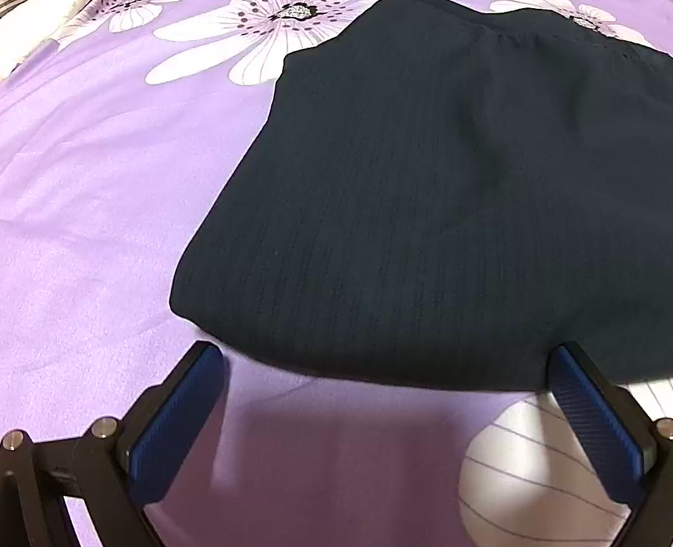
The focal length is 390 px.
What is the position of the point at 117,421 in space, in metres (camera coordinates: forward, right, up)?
(0.075, -0.052, -0.035)

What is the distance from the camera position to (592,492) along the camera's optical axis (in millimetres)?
86

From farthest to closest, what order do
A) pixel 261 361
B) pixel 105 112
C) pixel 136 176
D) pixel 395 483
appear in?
pixel 105 112 → pixel 136 176 → pixel 261 361 → pixel 395 483

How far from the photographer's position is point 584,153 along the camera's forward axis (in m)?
0.15

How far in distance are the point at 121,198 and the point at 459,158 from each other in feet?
0.50

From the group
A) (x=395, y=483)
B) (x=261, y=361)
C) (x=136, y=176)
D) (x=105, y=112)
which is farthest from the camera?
(x=105, y=112)

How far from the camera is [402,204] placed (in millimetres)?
119

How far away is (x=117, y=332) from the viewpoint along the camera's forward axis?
4.84 inches

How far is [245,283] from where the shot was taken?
0.340 feet

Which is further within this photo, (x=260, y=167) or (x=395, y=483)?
(x=260, y=167)

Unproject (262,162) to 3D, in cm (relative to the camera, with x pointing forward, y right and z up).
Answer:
(12.5, -2.6, 3.7)

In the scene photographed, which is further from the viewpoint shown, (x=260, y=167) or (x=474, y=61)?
(x=474, y=61)

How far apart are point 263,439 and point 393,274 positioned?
0.06m

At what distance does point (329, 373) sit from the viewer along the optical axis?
0.362 ft

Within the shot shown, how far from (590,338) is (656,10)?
71.3 centimetres

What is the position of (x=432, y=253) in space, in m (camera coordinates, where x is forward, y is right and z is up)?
(0.108, 0.027, 0.006)

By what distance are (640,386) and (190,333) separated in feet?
0.52

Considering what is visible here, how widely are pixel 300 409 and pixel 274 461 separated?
0.02 m

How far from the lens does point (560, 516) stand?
8.4cm

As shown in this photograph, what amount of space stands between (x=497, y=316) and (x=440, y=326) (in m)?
0.02

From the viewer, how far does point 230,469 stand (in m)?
0.10

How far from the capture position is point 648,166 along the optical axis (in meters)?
0.14

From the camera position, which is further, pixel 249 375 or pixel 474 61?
pixel 474 61
